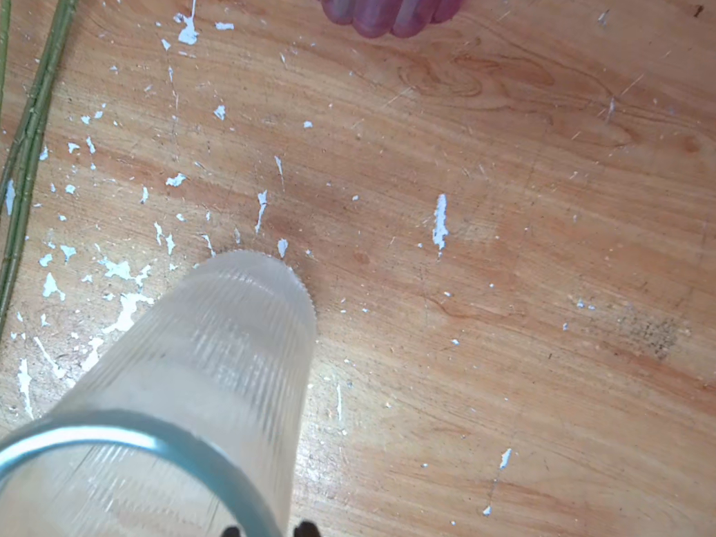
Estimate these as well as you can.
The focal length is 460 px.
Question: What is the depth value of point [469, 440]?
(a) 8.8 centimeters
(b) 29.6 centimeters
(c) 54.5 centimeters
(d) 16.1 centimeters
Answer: b

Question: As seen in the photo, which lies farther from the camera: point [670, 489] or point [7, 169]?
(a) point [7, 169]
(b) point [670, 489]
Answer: b

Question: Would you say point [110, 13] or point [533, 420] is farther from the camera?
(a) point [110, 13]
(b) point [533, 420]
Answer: b

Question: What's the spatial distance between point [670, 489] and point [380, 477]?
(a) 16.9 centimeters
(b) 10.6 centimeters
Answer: a

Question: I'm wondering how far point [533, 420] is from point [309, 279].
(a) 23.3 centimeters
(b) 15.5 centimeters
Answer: b

